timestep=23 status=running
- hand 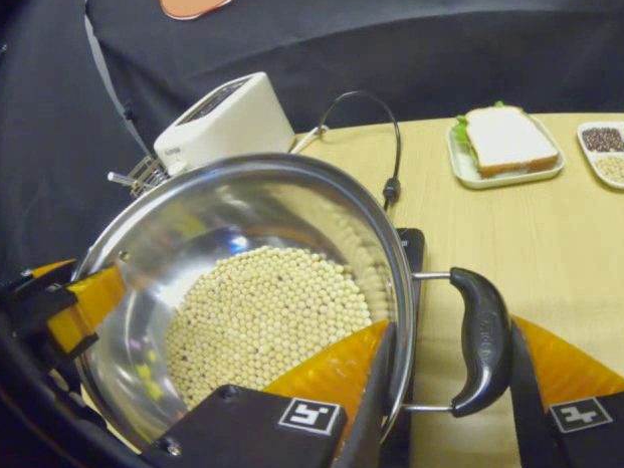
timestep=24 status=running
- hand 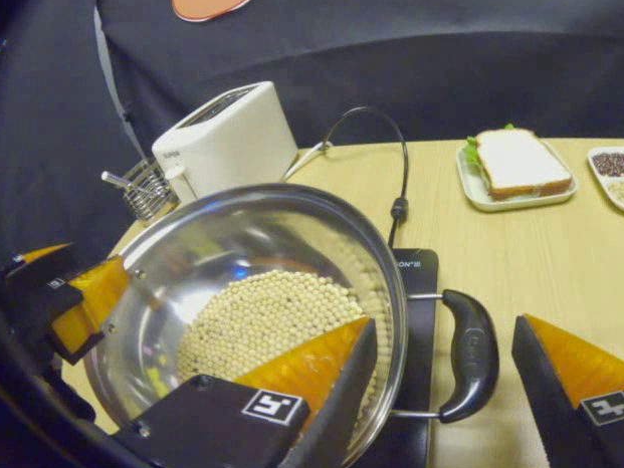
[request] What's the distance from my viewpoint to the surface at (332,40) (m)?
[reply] 0.499
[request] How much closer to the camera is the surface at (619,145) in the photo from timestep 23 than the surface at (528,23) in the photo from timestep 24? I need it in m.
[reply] 0.077
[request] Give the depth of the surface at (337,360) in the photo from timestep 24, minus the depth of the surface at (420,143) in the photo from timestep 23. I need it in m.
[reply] -0.326
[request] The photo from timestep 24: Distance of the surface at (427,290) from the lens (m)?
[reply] 0.230
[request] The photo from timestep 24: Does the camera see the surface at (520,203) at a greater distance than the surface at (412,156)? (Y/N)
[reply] N
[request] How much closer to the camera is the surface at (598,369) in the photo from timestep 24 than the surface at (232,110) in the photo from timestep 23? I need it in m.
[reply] 0.334
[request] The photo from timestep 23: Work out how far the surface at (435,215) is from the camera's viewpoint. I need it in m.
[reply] 0.351
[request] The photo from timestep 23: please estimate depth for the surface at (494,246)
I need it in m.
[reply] 0.291
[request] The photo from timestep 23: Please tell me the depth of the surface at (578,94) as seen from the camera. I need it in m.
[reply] 0.407
